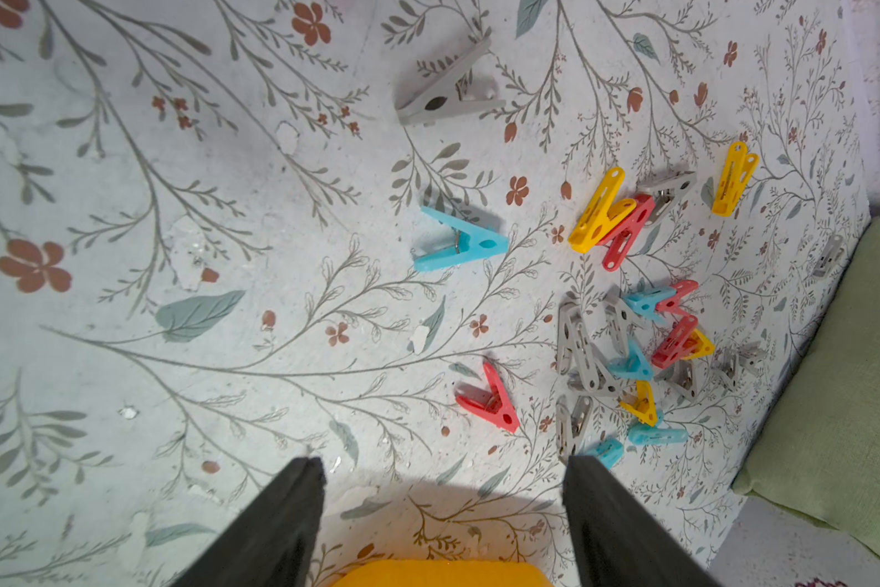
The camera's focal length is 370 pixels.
Input: which way does the teal clothespin near <643, 433> need to move to get to the teal-blue clothespin near <480, 242>? left or right?
Output: left
Input: Does moving the gripper forward 8.3 cm result in the fingertips stopping short of the teal clothespin near <643, 433>? Reply YES or NO.
Output: YES
Input: quick depth q: does the teal-blue clothespin near <480, 242> need to go farther from the cam or closer to the cam to get to the teal clothespin near <643, 433>?
Output: farther
Input: Tell me if the teal clothespin near <643, 433> is up or down from the teal-blue clothespin near <480, 242> in this photo.
Output: down
